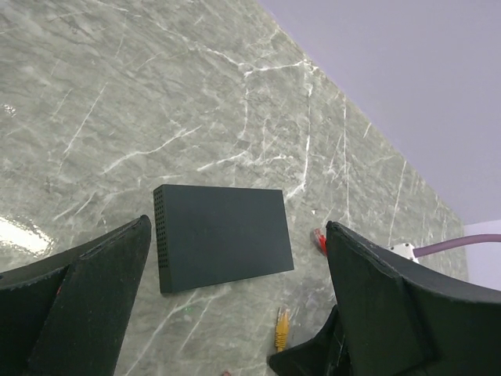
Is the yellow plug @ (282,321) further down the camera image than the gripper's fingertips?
yes

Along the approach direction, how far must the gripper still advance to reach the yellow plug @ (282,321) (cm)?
2.8

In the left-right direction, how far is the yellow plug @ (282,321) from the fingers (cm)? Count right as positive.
+4.5

